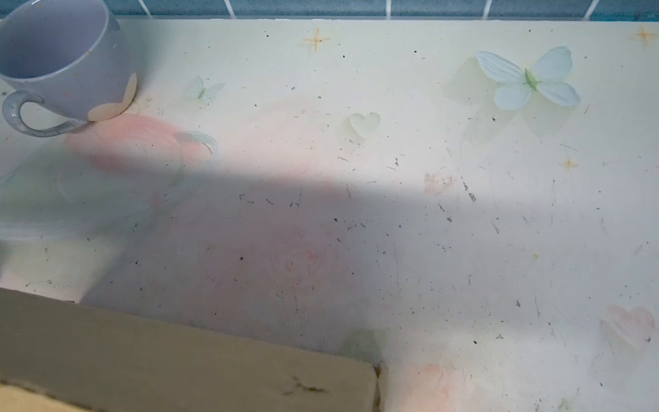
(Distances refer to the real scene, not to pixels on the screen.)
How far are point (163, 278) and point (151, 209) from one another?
75mm

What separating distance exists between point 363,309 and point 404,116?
0.203m

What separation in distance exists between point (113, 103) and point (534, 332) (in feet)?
1.547

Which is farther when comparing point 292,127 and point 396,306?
point 292,127

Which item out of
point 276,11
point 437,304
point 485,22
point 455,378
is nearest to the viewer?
point 455,378

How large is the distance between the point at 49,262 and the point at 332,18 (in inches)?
16.82

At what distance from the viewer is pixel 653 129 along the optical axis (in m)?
0.325

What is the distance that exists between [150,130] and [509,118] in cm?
39.7

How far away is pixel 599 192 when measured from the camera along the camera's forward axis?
30.2 centimetres

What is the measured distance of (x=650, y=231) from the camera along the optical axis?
279 millimetres

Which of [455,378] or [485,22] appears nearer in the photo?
[455,378]

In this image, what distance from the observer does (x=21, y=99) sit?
34.6cm

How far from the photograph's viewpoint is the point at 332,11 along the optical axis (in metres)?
0.486

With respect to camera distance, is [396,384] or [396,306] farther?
[396,306]

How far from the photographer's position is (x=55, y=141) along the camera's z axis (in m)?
0.419

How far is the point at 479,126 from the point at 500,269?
0.150 metres

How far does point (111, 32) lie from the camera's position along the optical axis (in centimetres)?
37.2

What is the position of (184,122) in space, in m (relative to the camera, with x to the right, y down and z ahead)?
(-0.162, -0.085, 0.408)

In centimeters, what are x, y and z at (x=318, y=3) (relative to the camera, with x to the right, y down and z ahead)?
(-1.1, -24.8, 48.2)

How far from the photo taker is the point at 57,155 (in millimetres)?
409

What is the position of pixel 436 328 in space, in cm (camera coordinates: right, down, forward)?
(9.1, 9.8, 26.5)

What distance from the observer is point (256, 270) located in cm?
31.1

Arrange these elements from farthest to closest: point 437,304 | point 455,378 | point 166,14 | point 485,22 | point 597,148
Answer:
point 166,14 → point 485,22 → point 597,148 → point 437,304 → point 455,378
